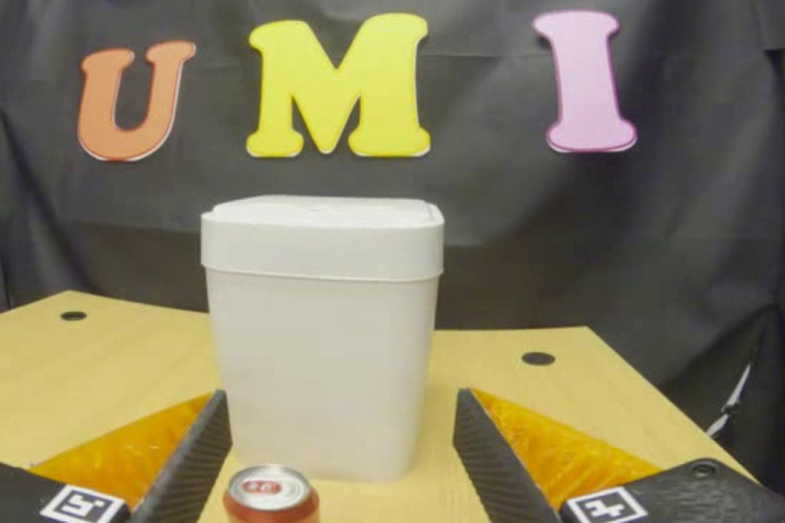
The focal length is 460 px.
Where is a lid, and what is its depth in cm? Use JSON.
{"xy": [289, 236], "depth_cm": 34.5}
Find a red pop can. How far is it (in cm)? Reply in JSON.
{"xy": [269, 502], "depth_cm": 24.3}
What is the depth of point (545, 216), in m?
0.76
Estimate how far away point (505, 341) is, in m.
0.74
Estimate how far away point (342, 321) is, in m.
0.35
